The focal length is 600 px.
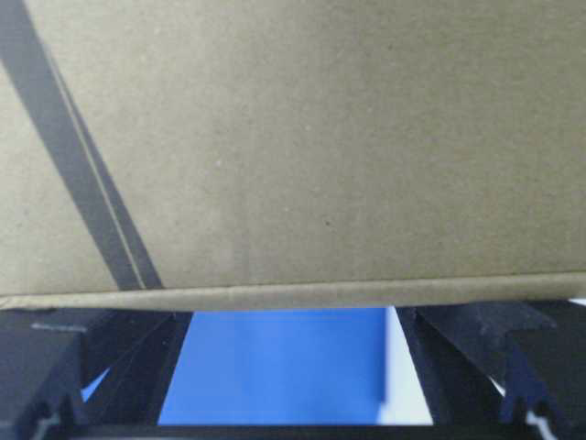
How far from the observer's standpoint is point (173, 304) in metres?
0.103

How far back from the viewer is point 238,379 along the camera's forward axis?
32.9 cm

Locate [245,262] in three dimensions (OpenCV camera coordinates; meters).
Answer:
(-0.007, 0.006, 0.102)

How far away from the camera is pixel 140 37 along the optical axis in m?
0.087

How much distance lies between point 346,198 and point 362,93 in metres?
0.017

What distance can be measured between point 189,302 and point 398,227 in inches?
1.50

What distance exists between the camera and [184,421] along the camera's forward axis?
336 millimetres

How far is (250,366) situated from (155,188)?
0.806 feet

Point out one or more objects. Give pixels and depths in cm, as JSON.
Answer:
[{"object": "box", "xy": [293, 137], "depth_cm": 9.3}]

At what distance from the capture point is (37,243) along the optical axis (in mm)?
101

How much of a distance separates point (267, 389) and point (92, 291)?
24.2 cm

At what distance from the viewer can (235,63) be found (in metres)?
0.088

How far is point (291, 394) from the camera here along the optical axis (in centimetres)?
33.4

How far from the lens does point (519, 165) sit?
95mm

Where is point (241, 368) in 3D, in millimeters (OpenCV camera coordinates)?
(-26, 77, 328)
